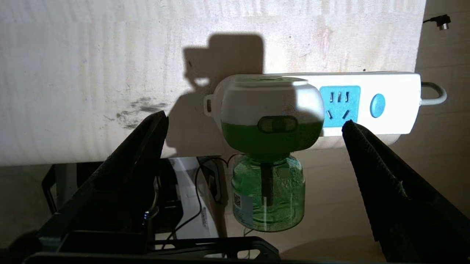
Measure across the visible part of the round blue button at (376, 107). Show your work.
Physical span: about 1.9 cm
Endpoints: (374, 117), (380, 94)
Apparent span = sqrt((380 - 374)^2 + (117 - 94)^2) = 24 px
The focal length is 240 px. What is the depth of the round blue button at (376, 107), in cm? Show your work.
Distance = focal length * physical span / apparent span = 240 * 1.9 / 24 = 19.0 cm
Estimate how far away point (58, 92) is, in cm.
20.7
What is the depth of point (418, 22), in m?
0.20
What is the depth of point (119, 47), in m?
0.20
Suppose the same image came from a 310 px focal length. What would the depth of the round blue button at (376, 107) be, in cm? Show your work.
Distance = focal length * physical span / apparent span = 310 * 1.9 / 24 = 24.5 cm
